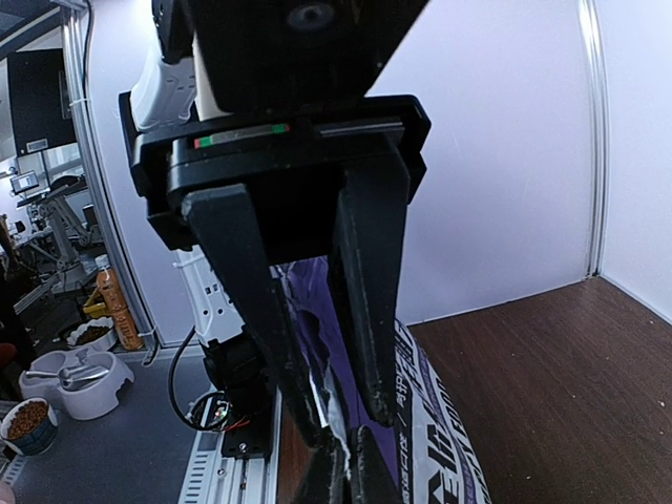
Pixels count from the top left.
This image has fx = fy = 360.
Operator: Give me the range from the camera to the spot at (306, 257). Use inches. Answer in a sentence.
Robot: The spot at (306, 257) appears at a camera distance of 5.4 inches.
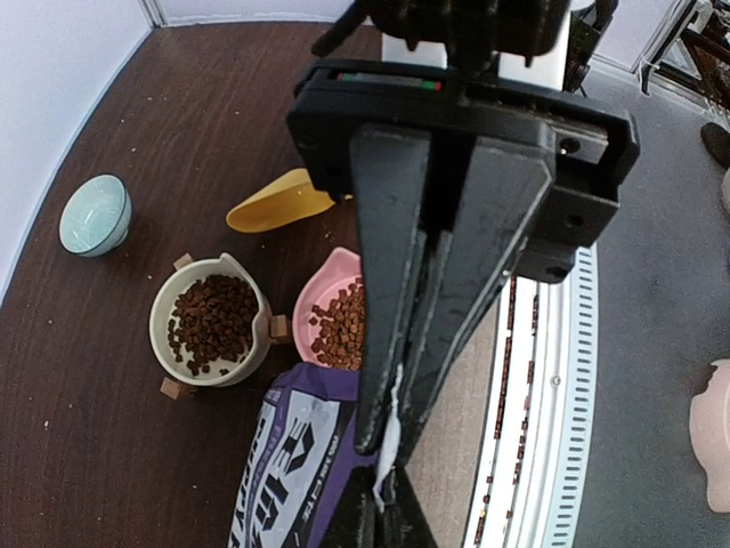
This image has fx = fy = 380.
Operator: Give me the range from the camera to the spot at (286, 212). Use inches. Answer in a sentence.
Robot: The spot at (286, 212) appears at a camera distance of 16.5 inches.
